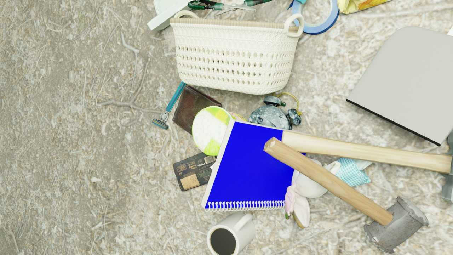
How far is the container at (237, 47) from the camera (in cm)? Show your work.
Opposite edges: (170, 25), (303, 30)
Physical span across the view ≈ 25.9 cm
Span in the image = √((303 - 170)² + (30 - 25)²) = 133 px
Focal length ≈ 320 px
Distance from the camera = focal length × physical span / span in the image = 320 × 25.9 / 133 = 62.3 cm
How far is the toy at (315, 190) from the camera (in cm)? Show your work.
Opposite edges: (286, 218), (366, 161)
Physical span across the view ≈ 18.7 cm
Span in the image = √((366 - 286)² + (218 - 161)²) = 98 px
Distance from the camera = focal length × physical span / span in the image = 320 × 18.7 / 98 = 61.1 cm
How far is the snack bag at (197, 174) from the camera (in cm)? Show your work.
Opposite edges: (174, 172), (216, 157)
Physical span across the view ≈ 10.6 cm
Span in the image = √((216 - 174)² + (172 - 157)²) = 45 px
Distance from the camera = focal length × physical span / span in the image = 320 × 10.6 / 45 = 75.4 cm
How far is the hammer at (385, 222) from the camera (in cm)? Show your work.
Opposite edges: (271, 137), (398, 245)
Physical span across the view ≈ 27.5 cm
Span in the image = √((398 - 271)² + (245 - 137)²) = 167 px
Distance from the camera = focal length × physical span / span in the image = 320 × 27.5 / 167 = 52.7 cm
